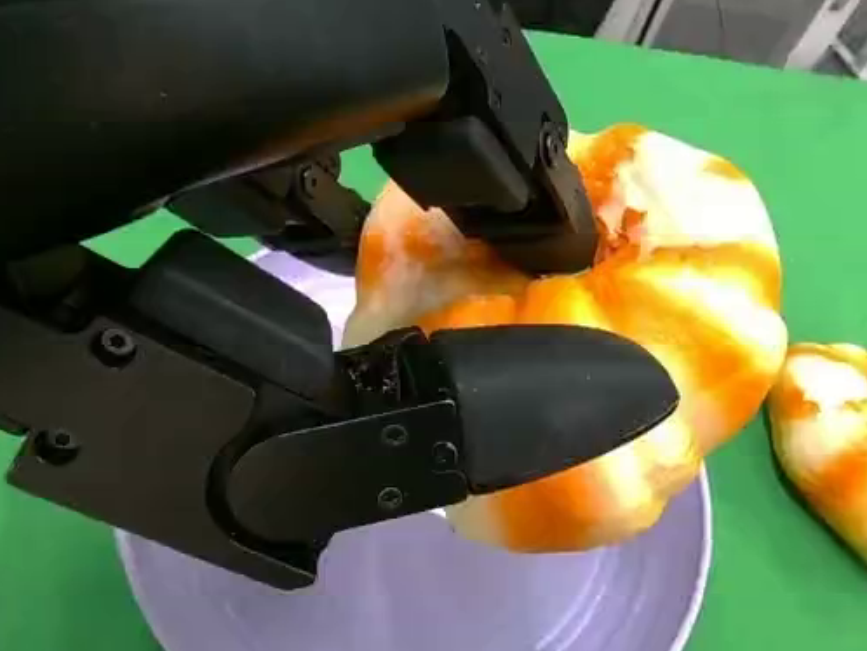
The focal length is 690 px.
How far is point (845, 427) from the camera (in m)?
0.26
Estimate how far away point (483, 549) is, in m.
0.23
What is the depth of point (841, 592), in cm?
25.4
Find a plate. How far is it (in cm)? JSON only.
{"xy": [420, 615], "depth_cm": 21.0}
